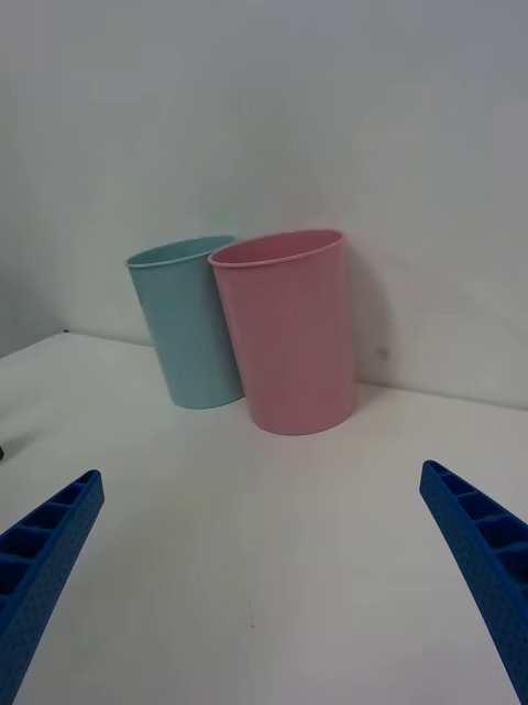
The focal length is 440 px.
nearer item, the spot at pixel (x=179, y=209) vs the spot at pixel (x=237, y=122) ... The spot at pixel (x=237, y=122)
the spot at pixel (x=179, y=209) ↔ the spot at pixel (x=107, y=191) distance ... 18.1 cm
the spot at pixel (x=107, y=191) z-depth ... 77.9 cm
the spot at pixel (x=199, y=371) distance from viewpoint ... 61.9 cm
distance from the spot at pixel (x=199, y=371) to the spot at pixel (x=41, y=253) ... 63.2 cm
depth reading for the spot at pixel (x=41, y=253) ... 100.6 cm
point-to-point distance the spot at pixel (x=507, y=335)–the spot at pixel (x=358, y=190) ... 24.0 cm
